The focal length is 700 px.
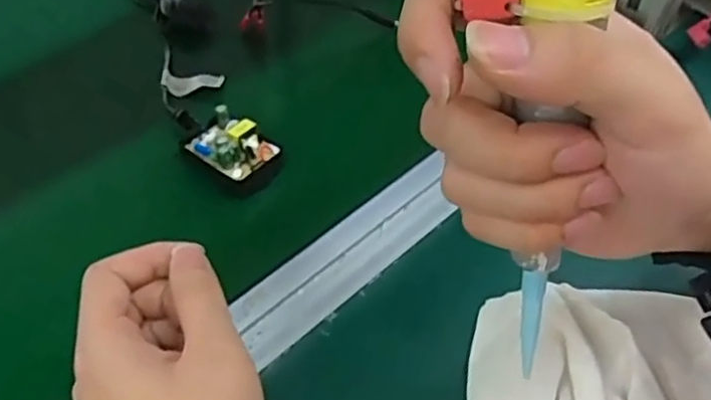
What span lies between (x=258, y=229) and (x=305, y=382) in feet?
0.43

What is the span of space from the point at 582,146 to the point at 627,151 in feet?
0.04

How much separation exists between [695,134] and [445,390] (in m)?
0.24

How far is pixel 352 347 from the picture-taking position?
38.2 cm

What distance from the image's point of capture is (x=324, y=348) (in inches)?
14.71

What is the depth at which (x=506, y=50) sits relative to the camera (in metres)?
0.18

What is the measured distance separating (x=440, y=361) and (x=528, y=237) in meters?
0.19

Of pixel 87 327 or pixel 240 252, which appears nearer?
pixel 87 327

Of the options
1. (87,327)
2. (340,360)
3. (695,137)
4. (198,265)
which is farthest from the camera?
(340,360)

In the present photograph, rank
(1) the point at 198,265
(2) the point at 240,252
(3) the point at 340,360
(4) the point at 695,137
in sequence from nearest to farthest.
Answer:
(4) the point at 695,137 < (1) the point at 198,265 < (3) the point at 340,360 < (2) the point at 240,252

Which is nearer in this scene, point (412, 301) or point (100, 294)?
point (100, 294)

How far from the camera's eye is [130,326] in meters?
0.30

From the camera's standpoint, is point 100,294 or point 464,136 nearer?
point 464,136

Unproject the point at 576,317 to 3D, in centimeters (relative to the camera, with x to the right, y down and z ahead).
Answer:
(10.8, 5.7, 34.2)

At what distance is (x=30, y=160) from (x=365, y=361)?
0.25 meters

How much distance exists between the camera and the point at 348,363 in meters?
0.38

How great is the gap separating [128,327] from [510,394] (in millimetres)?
181

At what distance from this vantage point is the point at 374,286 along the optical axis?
1.297ft

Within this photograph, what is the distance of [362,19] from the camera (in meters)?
0.53

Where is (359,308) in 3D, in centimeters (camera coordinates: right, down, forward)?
(0.2, 6.0, 38.8)

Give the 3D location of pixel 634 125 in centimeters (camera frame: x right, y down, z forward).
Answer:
(7.6, -2.0, 19.1)

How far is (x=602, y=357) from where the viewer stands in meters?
0.34

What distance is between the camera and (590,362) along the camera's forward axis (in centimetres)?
32.6
